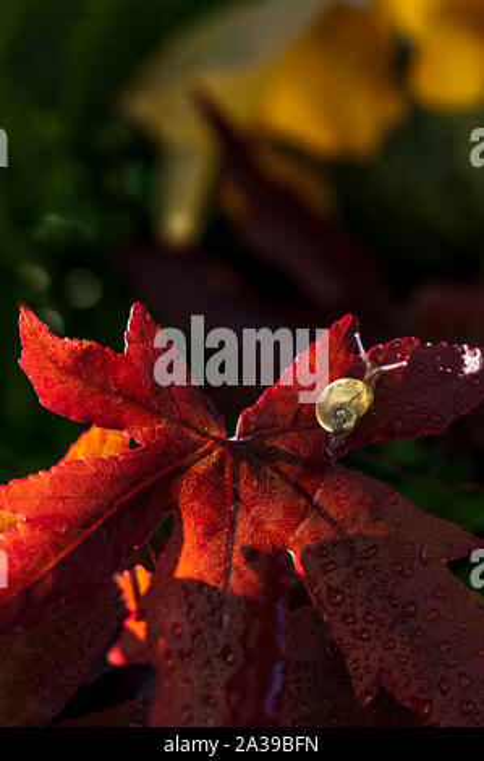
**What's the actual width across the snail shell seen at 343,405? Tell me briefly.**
To grasp the snail shell seen at 343,405, the gripper must open about 1.2 centimetres.

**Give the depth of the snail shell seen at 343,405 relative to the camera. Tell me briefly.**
The snail shell seen at 343,405 is at a depth of 23.5 centimetres.

